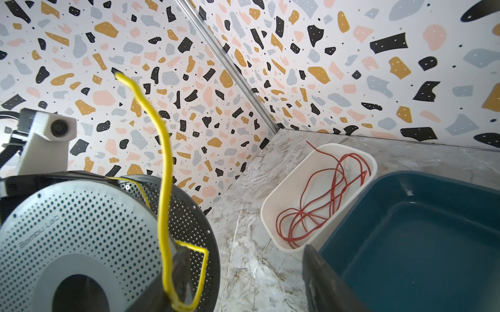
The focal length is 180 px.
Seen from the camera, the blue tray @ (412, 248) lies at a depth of 25.7 centimeters.
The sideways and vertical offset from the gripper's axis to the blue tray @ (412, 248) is 24.6 centimeters right and 14.4 centimeters down.
